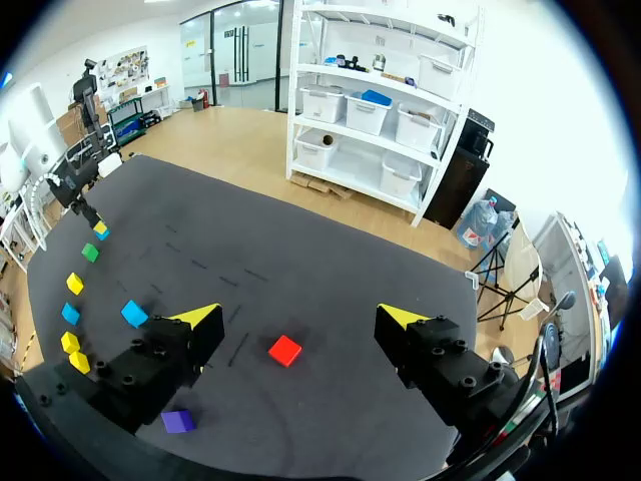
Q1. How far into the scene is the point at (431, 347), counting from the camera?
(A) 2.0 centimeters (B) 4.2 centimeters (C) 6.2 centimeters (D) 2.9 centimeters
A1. (C) 6.2 centimeters

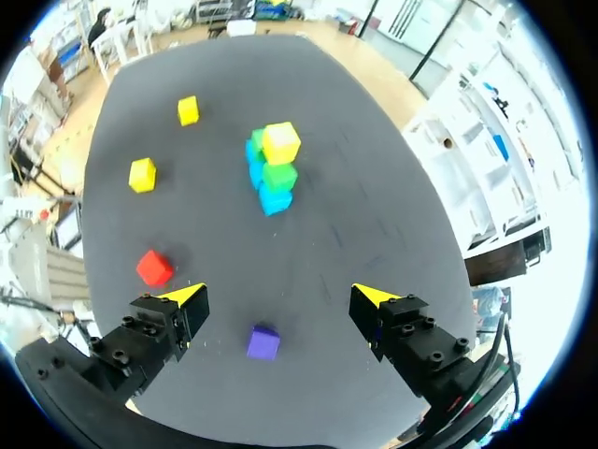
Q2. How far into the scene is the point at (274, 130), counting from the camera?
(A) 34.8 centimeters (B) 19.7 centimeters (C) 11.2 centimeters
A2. (B) 19.7 centimeters

